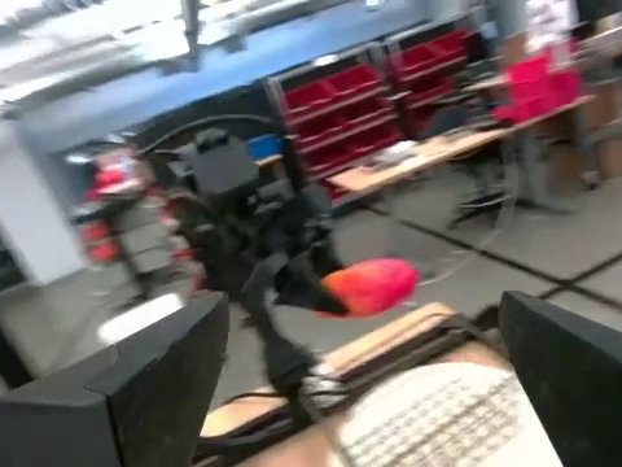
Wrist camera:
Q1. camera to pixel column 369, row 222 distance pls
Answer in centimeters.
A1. The camera is 426.0 cm from pixel column 369, row 222.

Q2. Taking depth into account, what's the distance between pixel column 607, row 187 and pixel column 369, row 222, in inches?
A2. Close to 80.0 in.

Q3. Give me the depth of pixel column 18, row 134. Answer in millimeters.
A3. That's 4683 mm.

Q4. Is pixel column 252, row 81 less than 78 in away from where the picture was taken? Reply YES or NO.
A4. NO.

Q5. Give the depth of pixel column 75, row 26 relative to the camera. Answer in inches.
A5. 148.3 in from the camera.

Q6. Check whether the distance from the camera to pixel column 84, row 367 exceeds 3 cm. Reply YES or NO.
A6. YES.

